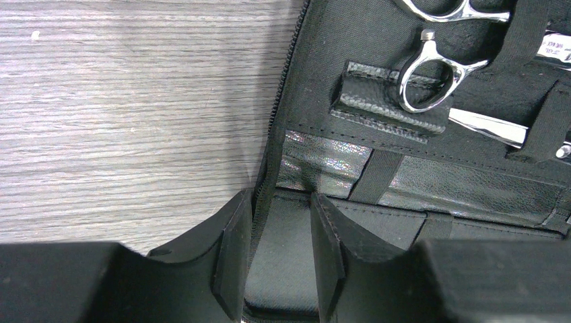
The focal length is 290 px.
The lateral move that lines the hand up with the scissors at column 464, row 13 is 0.075 m to the right.
For the fingertips to be even with the scissors at column 464, row 13, the arm must advance 0.036 m.
